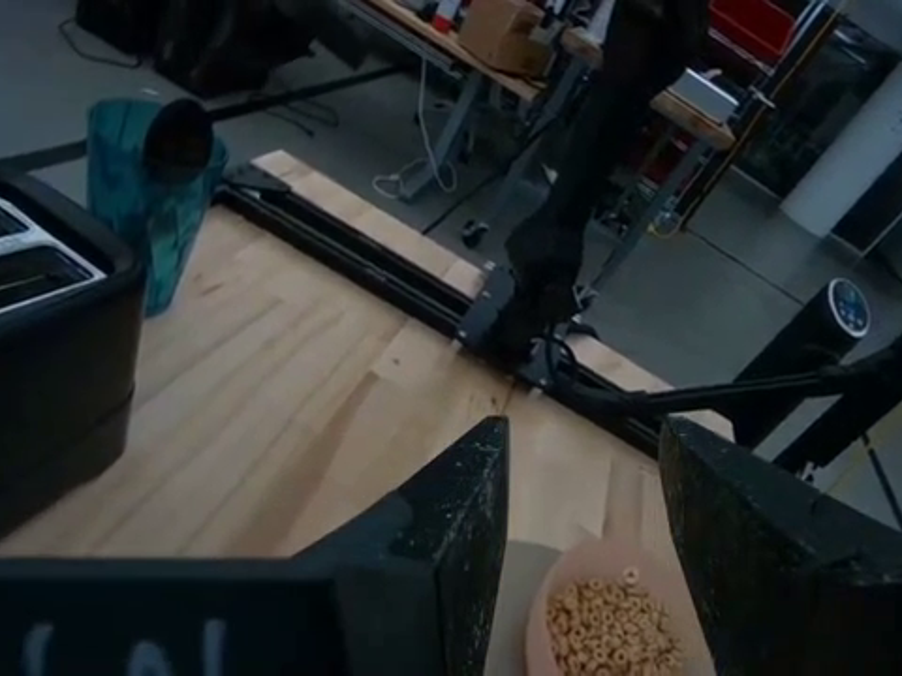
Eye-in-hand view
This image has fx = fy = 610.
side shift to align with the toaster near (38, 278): Left by 263 mm.
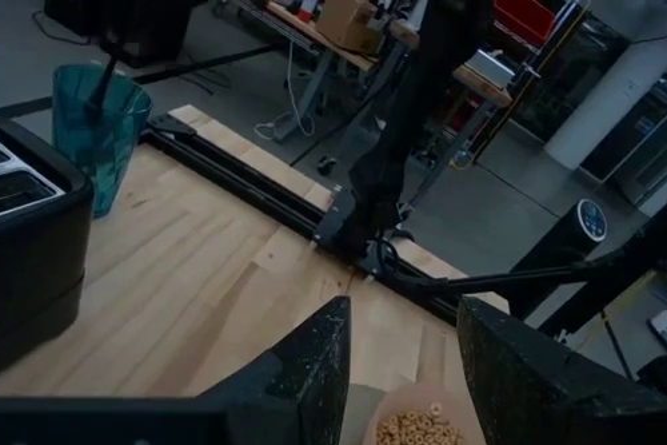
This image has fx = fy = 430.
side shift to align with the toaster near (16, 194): Left by 263 mm.
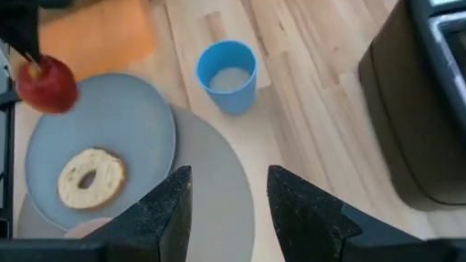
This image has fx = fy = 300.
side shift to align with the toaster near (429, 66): Right by 202 mm.
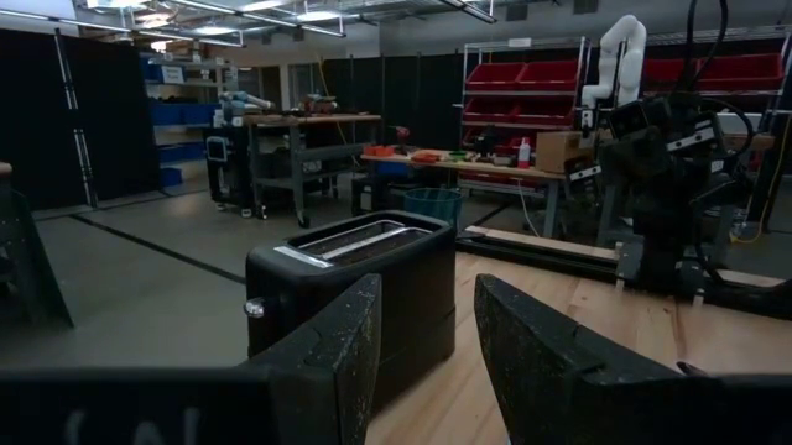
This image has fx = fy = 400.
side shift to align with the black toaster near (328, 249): Left by 81 mm.
